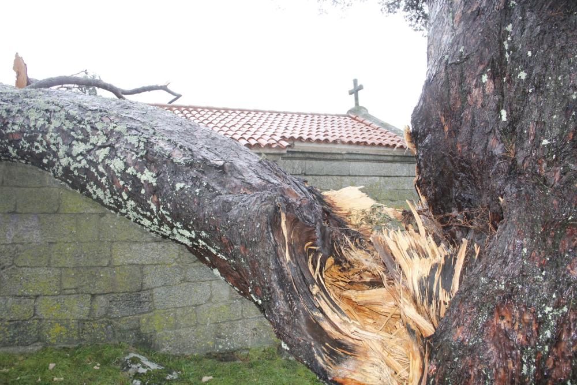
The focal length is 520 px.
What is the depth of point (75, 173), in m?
2.319
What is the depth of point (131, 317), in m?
4.617
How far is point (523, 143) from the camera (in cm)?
204.5
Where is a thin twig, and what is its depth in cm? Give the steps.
Pixel: (100, 85)
Edges: (27, 85), (181, 94)
Size in the image = √((181 − 27)² + (94 − 85)²) = 154 px
Actual size ≈ 87.9 cm
Distance from the camera = focal length × actual size ÷ size in the image = 520 × 87.9 ÷ 154 = 296.8 cm
